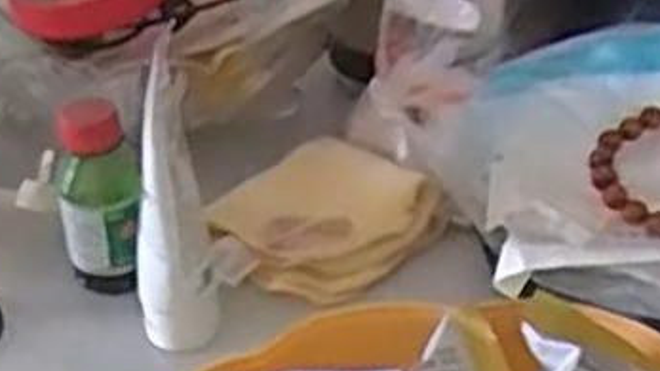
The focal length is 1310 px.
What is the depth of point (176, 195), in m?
0.581
